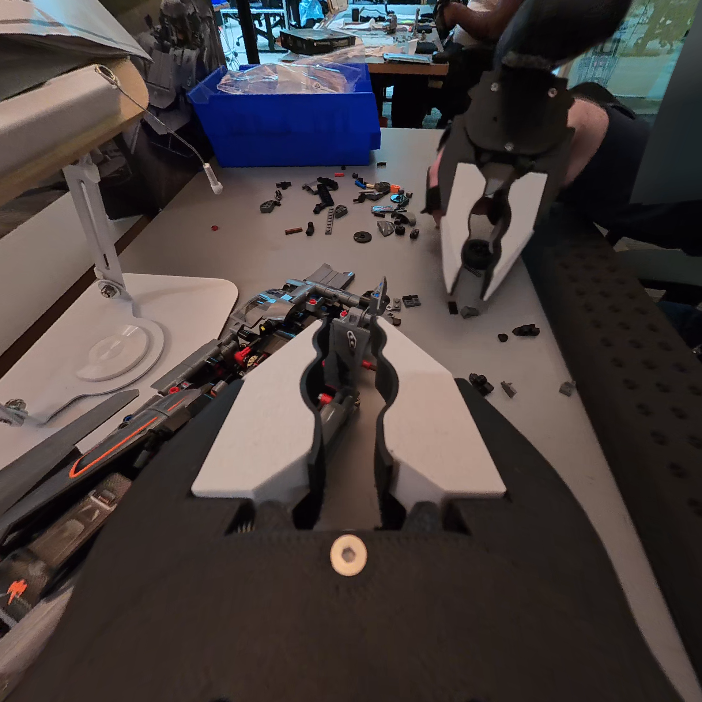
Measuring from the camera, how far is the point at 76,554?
10.4cm

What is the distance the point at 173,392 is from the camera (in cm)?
17.1

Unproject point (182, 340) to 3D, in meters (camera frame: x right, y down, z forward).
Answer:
(-0.161, -0.010, 0.280)

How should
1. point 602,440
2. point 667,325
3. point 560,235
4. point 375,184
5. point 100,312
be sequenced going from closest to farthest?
point 602,440, point 667,325, point 100,312, point 560,235, point 375,184

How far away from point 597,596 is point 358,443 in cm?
18.1

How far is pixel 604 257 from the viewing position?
0.327 m

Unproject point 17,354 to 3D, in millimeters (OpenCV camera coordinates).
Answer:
(-312, 4, 275)

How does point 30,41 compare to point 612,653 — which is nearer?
point 612,653

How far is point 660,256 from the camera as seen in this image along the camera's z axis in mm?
487

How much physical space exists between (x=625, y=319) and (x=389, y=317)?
215mm

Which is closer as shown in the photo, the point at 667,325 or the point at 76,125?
the point at 76,125

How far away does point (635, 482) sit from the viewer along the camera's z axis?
0.196 metres

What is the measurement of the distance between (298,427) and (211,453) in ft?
0.069

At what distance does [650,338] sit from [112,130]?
1.483 feet

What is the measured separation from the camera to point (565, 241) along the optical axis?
1.133 ft

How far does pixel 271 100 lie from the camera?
43.8cm

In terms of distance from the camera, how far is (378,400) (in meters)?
0.245

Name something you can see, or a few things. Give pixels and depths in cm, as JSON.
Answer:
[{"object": "pale grey table", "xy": [235, 246], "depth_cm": 37.7}, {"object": "blue bin", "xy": [292, 125], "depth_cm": 46.8}, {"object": "open booklet", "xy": [57, 41], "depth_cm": 16.6}, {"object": "lego model", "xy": [265, 334], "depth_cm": 24.0}, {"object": "black perforated mat", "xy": [623, 380], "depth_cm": 23.2}]
